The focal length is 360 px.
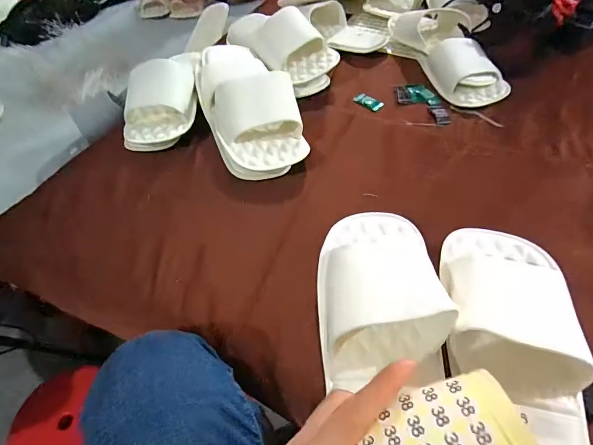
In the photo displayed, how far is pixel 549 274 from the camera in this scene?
0.343 m

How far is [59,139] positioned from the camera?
77.9 cm

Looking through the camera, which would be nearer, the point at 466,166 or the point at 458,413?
the point at 458,413

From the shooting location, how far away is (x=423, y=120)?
51.2cm

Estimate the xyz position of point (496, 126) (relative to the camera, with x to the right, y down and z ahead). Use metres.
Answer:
(0.279, -0.134, 0.498)

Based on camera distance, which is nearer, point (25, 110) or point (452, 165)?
point (452, 165)

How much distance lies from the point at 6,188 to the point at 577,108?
981 mm

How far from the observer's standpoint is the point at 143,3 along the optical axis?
1041 millimetres

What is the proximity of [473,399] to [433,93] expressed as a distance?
1.559 feet

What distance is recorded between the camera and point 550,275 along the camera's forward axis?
1.118 feet

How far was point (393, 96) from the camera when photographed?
55.2 cm

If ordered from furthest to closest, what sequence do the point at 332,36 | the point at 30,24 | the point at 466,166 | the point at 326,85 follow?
1. the point at 30,24
2. the point at 332,36
3. the point at 326,85
4. the point at 466,166

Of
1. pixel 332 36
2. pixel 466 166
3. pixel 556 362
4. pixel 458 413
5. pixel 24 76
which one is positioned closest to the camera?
pixel 458 413

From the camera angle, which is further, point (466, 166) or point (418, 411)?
point (466, 166)

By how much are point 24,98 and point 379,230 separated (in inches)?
33.92

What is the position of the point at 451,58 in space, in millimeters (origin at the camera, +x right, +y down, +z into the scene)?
(233, -247, 537)

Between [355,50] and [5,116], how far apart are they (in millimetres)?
733

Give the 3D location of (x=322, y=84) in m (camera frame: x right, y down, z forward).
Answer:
(0.041, -0.221, 0.570)

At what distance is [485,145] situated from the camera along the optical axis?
478mm

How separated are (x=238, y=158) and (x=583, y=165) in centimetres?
43.4

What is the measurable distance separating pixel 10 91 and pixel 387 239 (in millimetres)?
911

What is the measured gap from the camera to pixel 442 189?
1.461ft

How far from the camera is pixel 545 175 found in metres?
0.444
